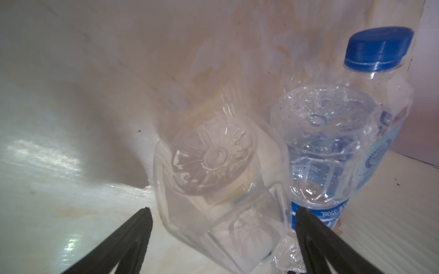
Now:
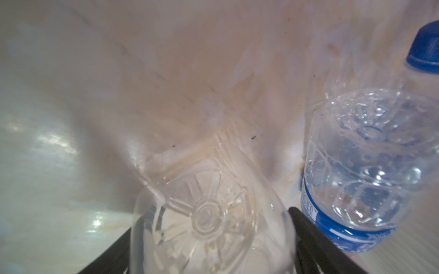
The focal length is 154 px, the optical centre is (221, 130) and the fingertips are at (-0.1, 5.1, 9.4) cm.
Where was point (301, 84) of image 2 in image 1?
[258, 79]
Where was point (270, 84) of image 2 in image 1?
[229, 77]
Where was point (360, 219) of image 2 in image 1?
[313, 197]
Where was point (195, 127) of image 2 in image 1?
[160, 113]
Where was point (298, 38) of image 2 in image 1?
[249, 39]
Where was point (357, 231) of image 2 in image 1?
[315, 211]
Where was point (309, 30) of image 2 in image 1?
[258, 33]
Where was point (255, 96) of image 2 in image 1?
[215, 88]
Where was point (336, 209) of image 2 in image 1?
[293, 189]
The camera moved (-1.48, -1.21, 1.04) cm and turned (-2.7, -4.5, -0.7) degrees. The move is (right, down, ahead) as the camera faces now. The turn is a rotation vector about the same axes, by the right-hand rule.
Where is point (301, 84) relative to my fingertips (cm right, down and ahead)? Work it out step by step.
Match in image 1: (258, 79)
Lens distortion: small
Corrected for the turn = (258, 79) rotated by (2.7, 4.5, 0.7) degrees = (273, 70)
Disparity in x = 273 − 301 = -28 px
Pixels from centre = 273 − 221 = 52 px
Depth = (focal length × move right − pixels from centre × move ahead) ÷ disparity = (154 × (-1.48) − 52 × 1.04) ÷ (-28) = (-227.92 − 54.08) ÷ (-28) = -282 ÷ (-28) = 10.1 cm
Right of the camera ≈ 5.2 cm
Down from the camera ≈ -2.8 cm
From the fingertips = (right, down, depth) − fingertips = (5.2, -2.8, 10.1) − (-0.1, 5.1, 9.4) = (5.3, -7.9, 0.7) cm
Would the fingertips close on that exact spot? no
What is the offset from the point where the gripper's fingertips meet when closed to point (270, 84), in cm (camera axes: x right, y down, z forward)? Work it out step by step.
Match in image 1: (229, 77)
Lens distortion: small
Corrected for the turn = (229, 77) rotated by (2.7, 4.5, 0.7) degrees = (242, 68)
Disparity in x = 242 − 270 = -28 px
Pixels from centre = 242 − 221 = 21 px
Depth = (focal length × move right − pixels from centre × move ahead) ÷ disparity = (154 × (-1.48) − 21 × 1.04) ÷ (-28) = (-227.92 − 21.84) ÷ (-28) = -249.76 ÷ (-28) = 8.9 cm
Right of the camera ≈ 2.8 cm
Down from the camera ≈ -2.5 cm
From the fingertips = (right, down, depth) − fingertips = (2.8, -2.5, 8.9) − (-0.1, 5.1, 9.4) = (2.9, -7.6, -0.5) cm
Would the fingertips close on that exact spot? no
